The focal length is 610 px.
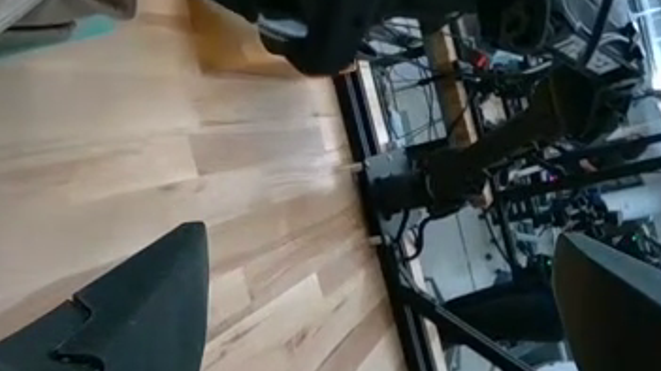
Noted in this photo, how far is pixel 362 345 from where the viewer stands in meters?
0.765

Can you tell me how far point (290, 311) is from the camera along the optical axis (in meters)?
0.626

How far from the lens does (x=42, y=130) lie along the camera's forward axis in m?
0.391

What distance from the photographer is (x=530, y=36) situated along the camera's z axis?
379 mm

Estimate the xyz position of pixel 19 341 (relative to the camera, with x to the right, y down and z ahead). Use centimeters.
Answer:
(-3.1, 1.6, 6.3)

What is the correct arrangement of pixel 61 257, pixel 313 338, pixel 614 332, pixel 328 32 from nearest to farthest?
pixel 614 332 → pixel 328 32 → pixel 61 257 → pixel 313 338

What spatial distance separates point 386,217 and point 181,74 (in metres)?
0.431

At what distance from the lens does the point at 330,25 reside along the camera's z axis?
0.274 m

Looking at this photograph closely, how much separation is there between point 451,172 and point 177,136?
16.42 inches

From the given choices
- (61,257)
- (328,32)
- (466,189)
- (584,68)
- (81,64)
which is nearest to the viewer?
(328,32)

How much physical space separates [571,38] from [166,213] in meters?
0.331

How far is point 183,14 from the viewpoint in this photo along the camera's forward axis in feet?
1.840

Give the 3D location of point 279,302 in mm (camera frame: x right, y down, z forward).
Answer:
(-49, 115, 611)

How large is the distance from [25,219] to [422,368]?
664mm

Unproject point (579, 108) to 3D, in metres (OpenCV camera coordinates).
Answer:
(0.241, -0.075, 0.578)

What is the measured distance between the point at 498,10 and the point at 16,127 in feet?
1.004

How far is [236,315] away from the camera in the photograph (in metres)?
0.540

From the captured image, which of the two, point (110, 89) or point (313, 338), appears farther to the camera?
point (313, 338)

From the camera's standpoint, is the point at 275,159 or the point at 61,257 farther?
the point at 275,159

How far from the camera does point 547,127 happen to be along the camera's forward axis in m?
0.638

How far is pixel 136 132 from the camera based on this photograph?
47.0 centimetres

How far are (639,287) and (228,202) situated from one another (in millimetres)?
497

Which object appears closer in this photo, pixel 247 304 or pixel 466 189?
pixel 247 304
